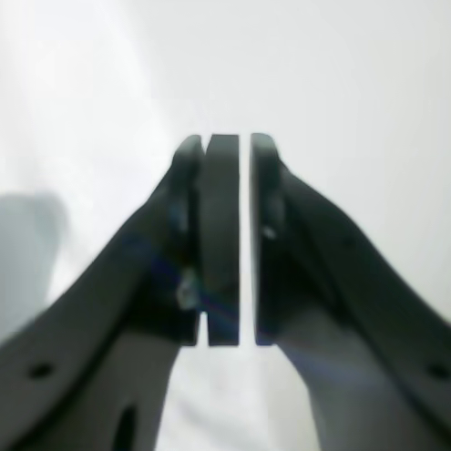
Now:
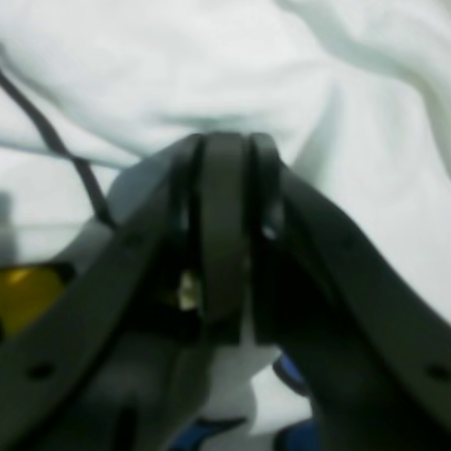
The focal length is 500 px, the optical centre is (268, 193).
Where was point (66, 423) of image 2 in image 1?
on the gripper
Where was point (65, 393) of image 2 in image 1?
on the gripper
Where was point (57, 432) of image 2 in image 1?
on the gripper
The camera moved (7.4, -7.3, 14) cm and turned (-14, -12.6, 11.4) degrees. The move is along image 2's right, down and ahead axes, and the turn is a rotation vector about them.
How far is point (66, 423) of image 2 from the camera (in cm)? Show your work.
In image 1: it moves with the camera, so can't triangulate
Depth by eye ≈ 5.5 cm
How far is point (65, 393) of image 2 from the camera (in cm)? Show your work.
In image 1: it moves with the camera, so can't triangulate
Depth by eye ≈ 5.5 cm
